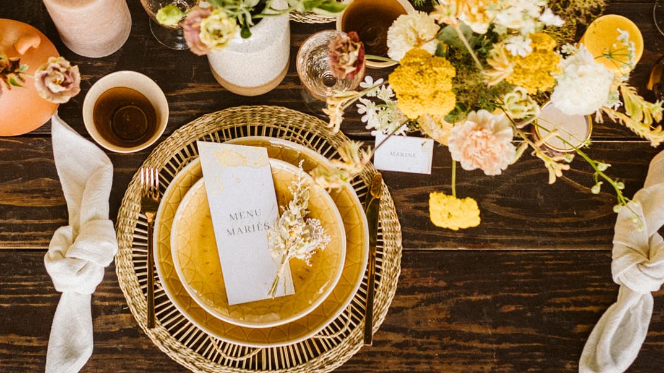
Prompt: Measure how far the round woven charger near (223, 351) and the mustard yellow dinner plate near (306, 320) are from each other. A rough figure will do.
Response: 12 centimeters

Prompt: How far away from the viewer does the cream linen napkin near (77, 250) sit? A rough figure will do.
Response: 99 centimeters

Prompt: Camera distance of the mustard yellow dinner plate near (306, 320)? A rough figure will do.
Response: 103 centimeters

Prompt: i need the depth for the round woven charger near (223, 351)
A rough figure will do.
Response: 104 centimeters

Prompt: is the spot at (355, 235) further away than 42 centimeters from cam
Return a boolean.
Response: True

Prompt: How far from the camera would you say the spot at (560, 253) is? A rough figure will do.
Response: 109 centimeters

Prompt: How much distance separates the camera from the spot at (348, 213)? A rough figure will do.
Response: 104 centimeters

